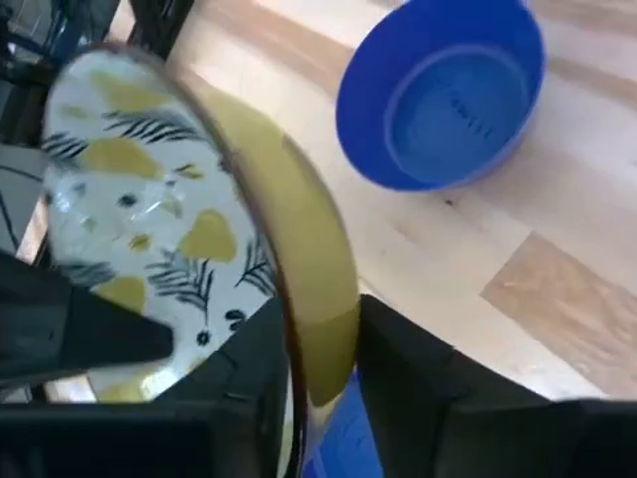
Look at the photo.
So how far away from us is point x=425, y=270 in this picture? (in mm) 285 mm
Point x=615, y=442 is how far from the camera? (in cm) 3.8 cm
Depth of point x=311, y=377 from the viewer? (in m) 0.085 m
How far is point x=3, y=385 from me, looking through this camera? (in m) 0.123 m
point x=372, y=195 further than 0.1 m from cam Yes
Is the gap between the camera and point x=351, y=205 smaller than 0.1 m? No
